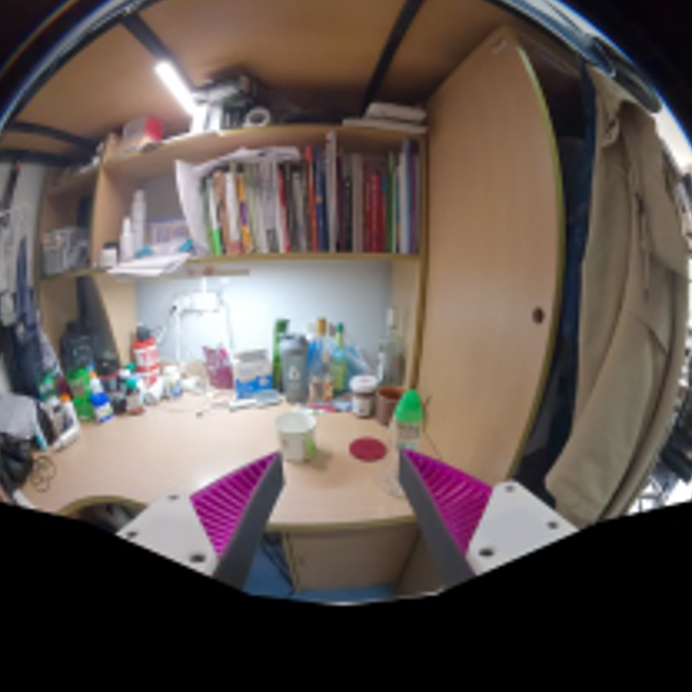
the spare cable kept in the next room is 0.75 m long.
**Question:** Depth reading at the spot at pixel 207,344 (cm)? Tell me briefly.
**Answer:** Depth: 110.0 centimeters.

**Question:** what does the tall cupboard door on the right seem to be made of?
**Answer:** it looks like light wood or a wood-effect board.

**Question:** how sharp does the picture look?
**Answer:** a bit soft and blurry

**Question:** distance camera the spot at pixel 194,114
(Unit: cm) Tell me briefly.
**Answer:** About 51.9 centimeters from the camera.

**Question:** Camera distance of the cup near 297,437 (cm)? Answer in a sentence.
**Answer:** I'd estimate 61.0 centimeters.

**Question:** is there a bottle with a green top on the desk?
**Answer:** yes, there is

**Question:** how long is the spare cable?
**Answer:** the spare cable is 0.75 m long.

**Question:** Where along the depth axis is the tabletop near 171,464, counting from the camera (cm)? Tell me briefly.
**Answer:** Maybe 56.4 centimeters.

